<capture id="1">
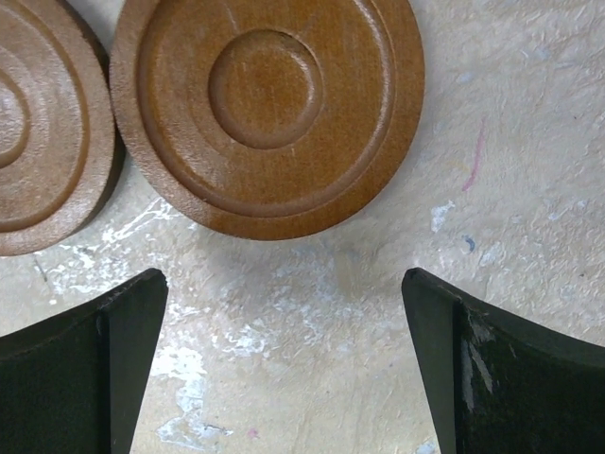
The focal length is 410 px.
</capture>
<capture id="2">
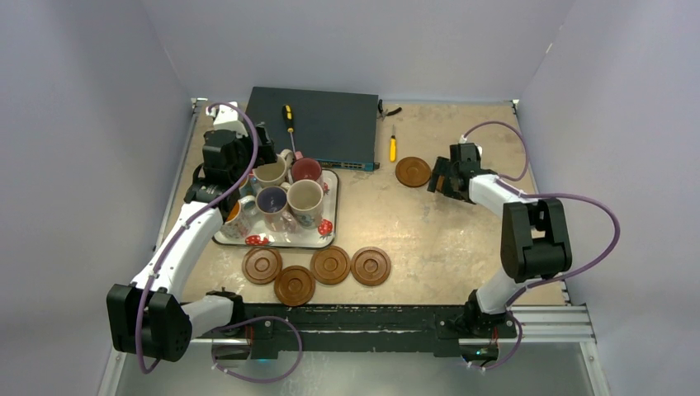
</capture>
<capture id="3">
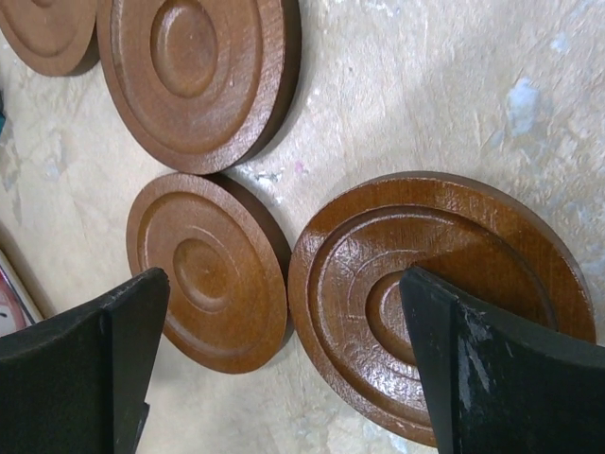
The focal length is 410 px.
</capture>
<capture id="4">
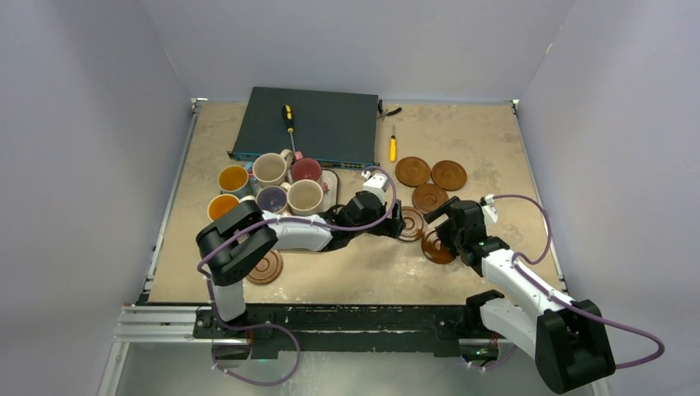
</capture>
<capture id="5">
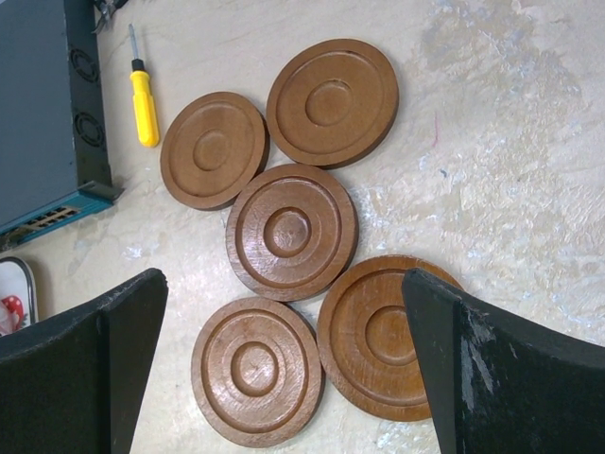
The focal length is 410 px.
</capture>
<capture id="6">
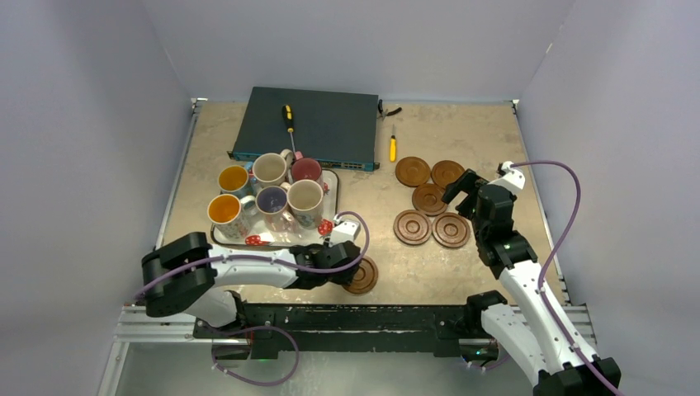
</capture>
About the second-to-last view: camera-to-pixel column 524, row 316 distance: 10.3 inches
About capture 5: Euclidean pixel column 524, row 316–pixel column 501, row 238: 2.0 inches
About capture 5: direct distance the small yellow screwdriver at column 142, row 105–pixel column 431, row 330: 14.6 inches
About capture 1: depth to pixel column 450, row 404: 4.3 inches
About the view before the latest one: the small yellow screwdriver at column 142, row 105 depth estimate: 15.7 inches
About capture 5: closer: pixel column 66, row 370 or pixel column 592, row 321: Pixel column 66, row 370
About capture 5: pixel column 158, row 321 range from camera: 5.5 inches
